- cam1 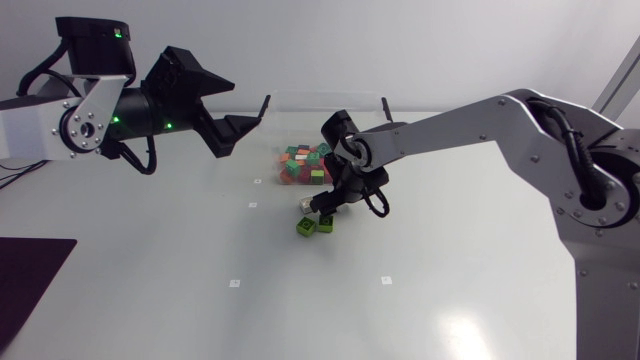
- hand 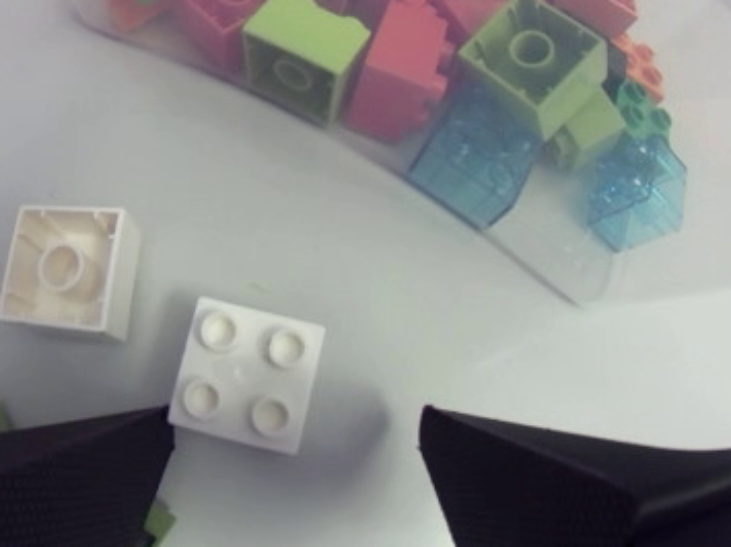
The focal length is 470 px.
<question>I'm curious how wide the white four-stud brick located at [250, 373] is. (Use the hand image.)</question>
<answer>about 3.1 centimetres</answer>
